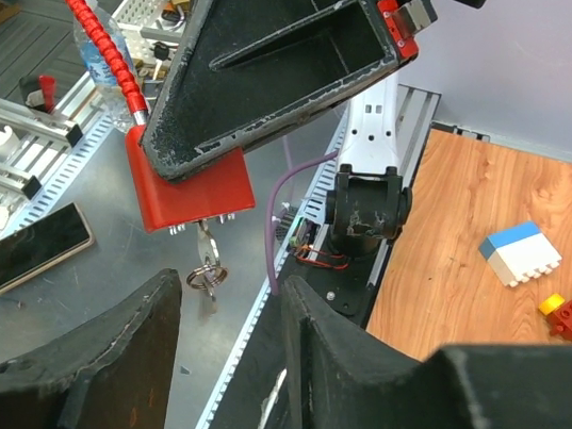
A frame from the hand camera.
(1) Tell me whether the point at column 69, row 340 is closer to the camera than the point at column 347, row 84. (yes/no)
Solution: Yes.
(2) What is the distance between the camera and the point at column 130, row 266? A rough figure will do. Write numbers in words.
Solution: Sixty centimetres.
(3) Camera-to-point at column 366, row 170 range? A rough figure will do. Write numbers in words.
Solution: Forty-eight centimetres.
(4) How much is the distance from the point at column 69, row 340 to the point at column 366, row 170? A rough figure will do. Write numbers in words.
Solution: Forty-two centimetres.
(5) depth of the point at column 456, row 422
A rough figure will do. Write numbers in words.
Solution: Three centimetres.
